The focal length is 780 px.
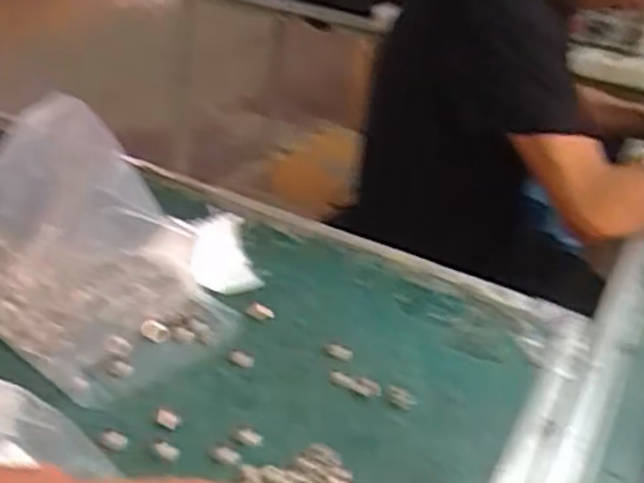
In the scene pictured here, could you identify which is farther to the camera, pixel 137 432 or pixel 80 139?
pixel 80 139

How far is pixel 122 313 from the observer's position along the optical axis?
0.621m

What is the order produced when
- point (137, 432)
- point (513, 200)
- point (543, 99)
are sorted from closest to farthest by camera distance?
point (137, 432), point (543, 99), point (513, 200)

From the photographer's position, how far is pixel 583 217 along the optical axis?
975 millimetres

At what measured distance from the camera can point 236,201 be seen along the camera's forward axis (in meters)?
0.863

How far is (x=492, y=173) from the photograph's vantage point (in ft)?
5.078

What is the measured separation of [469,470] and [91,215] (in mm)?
353

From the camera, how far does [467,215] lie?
1605 mm

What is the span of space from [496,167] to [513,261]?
8.43 inches

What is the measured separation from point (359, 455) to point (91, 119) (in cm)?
38.0

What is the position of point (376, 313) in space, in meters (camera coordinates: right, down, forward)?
(0.049, 0.065, 0.709)

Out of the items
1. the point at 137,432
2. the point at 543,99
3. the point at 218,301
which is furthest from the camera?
the point at 543,99

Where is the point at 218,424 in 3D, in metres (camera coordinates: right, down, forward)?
(-0.073, 0.128, 0.544)

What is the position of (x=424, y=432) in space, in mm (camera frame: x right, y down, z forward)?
(75, 140, 579)

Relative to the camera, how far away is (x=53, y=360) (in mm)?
566

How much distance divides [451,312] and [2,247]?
1.330ft

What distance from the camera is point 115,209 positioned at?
0.634 m

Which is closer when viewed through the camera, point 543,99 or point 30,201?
point 30,201

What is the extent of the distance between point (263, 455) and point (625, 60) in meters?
1.243

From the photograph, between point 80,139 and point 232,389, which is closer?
point 232,389

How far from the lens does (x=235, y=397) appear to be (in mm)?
578

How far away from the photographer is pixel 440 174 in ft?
5.157

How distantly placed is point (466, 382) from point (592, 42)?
106.0 cm
